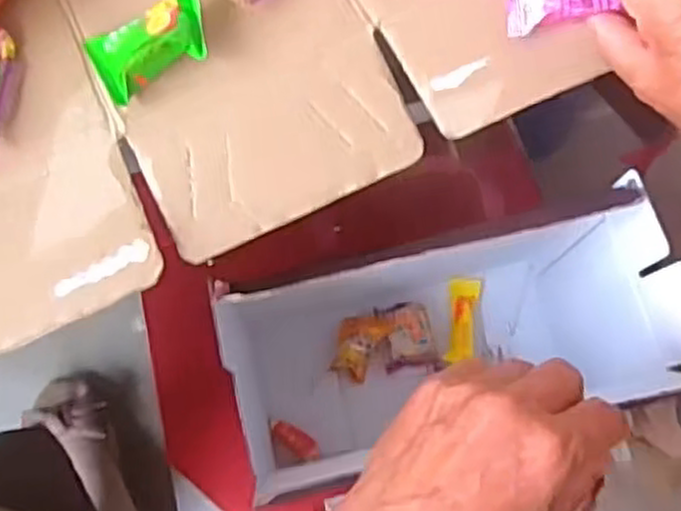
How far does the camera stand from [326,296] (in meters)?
0.678

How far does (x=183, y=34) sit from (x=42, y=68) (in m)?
0.080

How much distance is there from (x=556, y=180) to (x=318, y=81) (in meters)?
0.502

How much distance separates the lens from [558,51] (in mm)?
390

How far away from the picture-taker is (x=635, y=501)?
2.532ft

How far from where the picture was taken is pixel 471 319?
2.203ft

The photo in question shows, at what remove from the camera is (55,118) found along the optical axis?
1.218ft

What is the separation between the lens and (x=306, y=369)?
26.62 inches

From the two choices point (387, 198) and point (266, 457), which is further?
point (387, 198)

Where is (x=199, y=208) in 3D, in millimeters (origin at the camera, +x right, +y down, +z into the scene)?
(-70, -25, 379)

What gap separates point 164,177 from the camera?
1.228 ft

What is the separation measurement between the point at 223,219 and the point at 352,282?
312mm

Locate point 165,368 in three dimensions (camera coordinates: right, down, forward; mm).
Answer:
(-155, 96, 685)

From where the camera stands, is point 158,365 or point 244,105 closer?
point 244,105

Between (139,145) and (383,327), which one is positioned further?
(383,327)

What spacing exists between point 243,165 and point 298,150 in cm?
2.9

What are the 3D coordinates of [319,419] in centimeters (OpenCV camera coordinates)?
(-2.0, 13.5, 67.6)

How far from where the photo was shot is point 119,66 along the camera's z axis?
36.0 cm

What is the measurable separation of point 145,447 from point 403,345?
0.299 metres

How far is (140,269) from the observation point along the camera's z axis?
0.359 meters

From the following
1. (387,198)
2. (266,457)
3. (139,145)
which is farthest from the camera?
(387,198)

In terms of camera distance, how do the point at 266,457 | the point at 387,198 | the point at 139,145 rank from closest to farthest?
the point at 139,145 → the point at 266,457 → the point at 387,198

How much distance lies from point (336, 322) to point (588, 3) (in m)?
0.374
